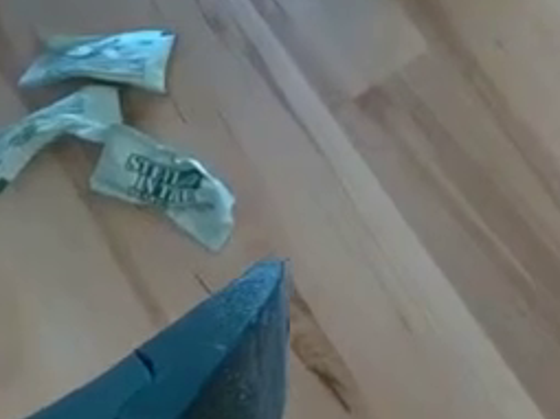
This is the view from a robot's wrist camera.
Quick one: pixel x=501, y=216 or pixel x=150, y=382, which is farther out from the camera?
pixel x=501, y=216
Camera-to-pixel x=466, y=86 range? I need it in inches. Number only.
9.7
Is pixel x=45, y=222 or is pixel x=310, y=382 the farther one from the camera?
pixel x=45, y=222
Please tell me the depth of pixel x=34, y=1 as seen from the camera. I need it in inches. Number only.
11.8
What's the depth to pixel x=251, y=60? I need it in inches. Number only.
10.6
